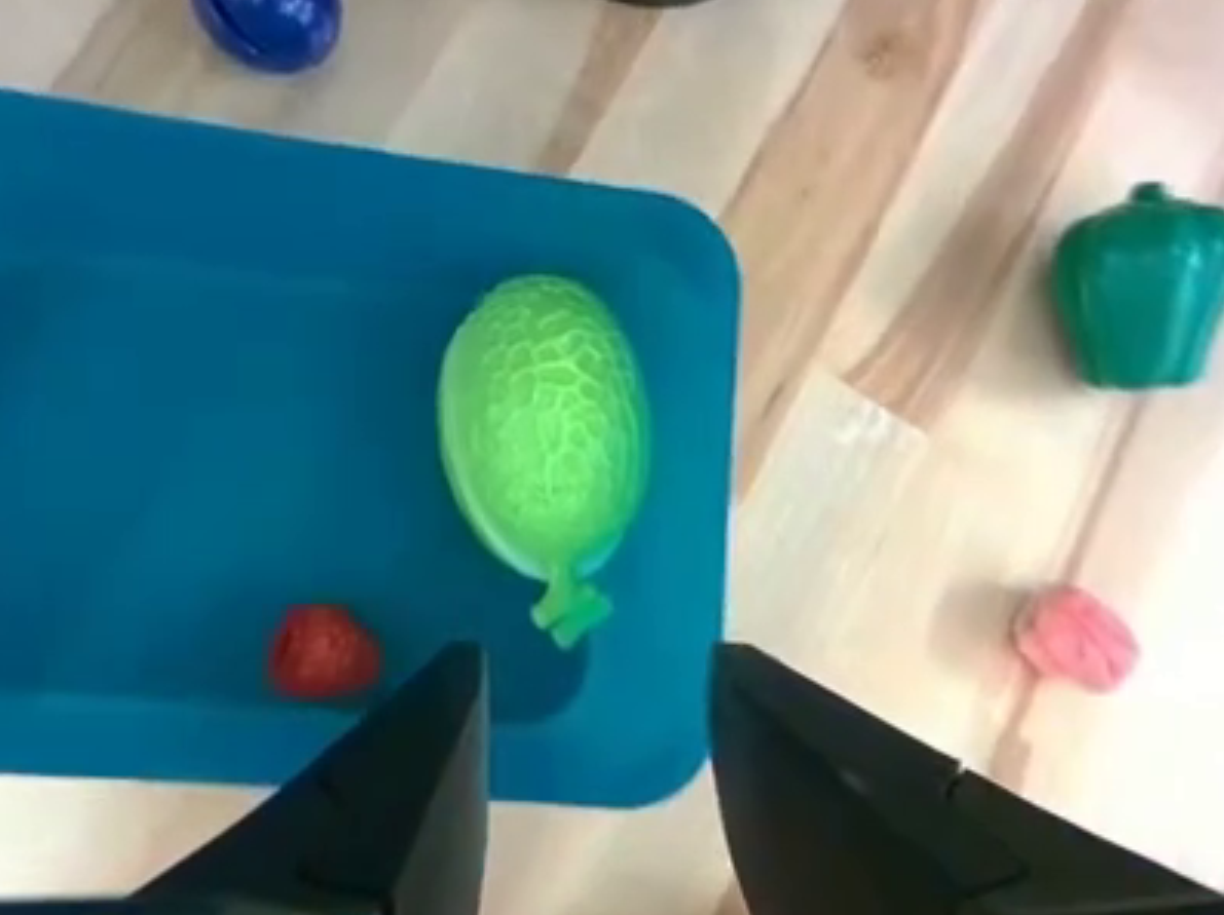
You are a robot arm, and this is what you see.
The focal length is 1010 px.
(1) If sunlight bounced off a mirror at the bumpy green fruit seen at <547, 429> and landed on the green pepper seen at <1151, 288>, which way in the frame would the reflected light travel, right or left?
Solution: Right
(2) Suppose a haze effect is added that grows stronger toward the top of the picture; which of the green pepper seen at <1151, 288> or the bumpy green fruit seen at <547, 429> looks hazier?
Solution: The green pepper
(3) Should a planner that only sees the right half of the picture be able to grasp the green pepper seen at <1151, 288>?
Solution: Yes
(4) In pixel coordinates with the origin at the top-left and y increasing downward, which has the larger y value: the green pepper seen at <1151, 288> or the bumpy green fruit seen at <547, 429>?
Solution: The bumpy green fruit
